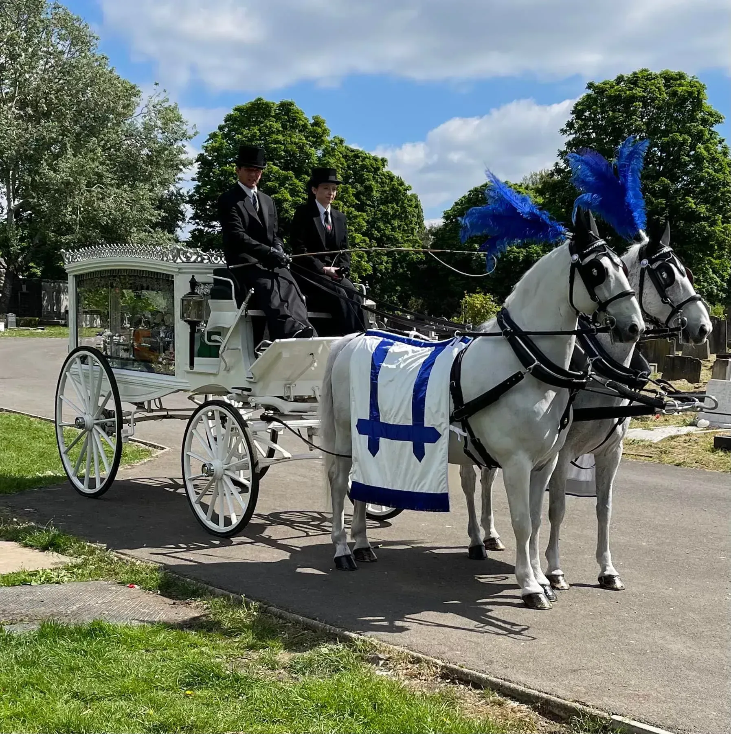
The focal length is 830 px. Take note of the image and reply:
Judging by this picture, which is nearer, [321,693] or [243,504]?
[321,693]

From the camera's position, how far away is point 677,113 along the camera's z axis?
3156 centimetres

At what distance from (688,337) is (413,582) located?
263 cm

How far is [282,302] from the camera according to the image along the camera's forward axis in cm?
728

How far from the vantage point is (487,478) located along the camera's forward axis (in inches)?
273

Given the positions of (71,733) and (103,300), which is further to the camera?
(103,300)

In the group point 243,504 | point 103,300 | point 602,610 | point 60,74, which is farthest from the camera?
point 60,74

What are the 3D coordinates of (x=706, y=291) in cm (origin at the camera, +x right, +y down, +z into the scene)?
(1365, -303, 3331)

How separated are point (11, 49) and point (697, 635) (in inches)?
1703

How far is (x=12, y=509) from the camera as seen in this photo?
8.15 m

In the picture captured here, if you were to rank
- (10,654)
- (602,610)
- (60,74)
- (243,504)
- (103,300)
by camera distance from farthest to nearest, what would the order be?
(60,74) → (103,300) → (243,504) → (602,610) → (10,654)

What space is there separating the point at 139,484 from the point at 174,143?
38.3 m

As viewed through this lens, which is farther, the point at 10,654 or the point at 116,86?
the point at 116,86

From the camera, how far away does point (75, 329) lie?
9391 millimetres

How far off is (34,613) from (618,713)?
3.56m

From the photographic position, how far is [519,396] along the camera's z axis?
18.0ft

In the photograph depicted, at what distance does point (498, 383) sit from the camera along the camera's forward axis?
18.3 ft

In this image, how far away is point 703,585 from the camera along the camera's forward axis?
602cm

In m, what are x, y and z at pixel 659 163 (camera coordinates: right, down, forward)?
(11.14, -7.70, 31.52)

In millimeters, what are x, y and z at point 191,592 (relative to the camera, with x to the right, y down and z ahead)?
(-1217, 1576, 5820)

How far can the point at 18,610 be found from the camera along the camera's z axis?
5344 mm

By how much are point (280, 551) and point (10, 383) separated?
46.7 feet

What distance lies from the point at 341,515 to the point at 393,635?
5.65ft
